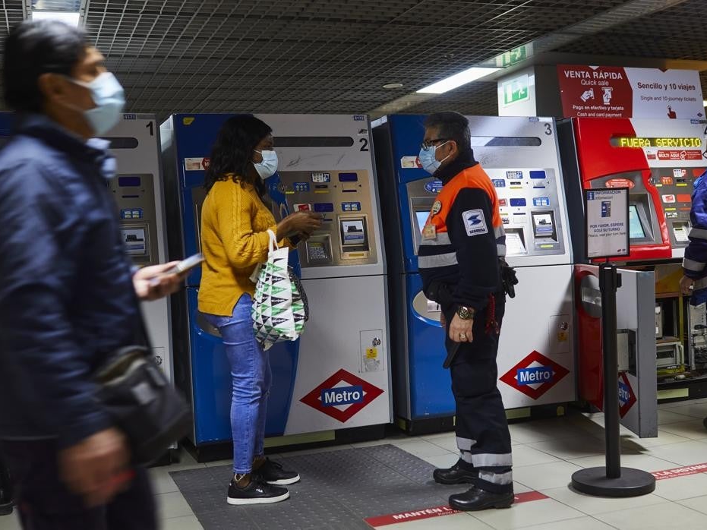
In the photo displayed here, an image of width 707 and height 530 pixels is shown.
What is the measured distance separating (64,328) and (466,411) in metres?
2.45

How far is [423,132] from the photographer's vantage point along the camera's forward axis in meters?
4.89

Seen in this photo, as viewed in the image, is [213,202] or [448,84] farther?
[448,84]

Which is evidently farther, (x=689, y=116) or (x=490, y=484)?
(x=689, y=116)

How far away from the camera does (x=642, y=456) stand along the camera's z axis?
438cm

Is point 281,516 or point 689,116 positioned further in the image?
point 689,116

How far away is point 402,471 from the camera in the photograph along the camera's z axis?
4216 millimetres

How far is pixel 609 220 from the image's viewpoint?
3738mm

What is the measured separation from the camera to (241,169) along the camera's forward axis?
3.62m

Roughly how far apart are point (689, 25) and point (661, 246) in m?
1.87

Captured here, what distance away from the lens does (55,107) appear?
5.43 feet

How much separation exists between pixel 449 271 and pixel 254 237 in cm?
87

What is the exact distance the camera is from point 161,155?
4723 millimetres

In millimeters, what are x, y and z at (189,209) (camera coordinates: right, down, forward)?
(-886, -297, 4432)

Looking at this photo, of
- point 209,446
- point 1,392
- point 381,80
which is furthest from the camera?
point 381,80

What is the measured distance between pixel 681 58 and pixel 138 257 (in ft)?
17.3

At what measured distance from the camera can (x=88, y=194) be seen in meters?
1.60

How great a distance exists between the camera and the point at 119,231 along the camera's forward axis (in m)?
1.69

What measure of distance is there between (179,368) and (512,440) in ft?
6.56

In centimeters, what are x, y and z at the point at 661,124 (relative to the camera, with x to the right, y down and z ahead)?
(212, -96, 561)

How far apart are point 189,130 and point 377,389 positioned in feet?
5.98

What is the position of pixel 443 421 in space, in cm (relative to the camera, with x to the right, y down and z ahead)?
(55, 97, 504)

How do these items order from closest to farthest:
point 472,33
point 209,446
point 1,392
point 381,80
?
point 1,392 → point 209,446 → point 472,33 → point 381,80
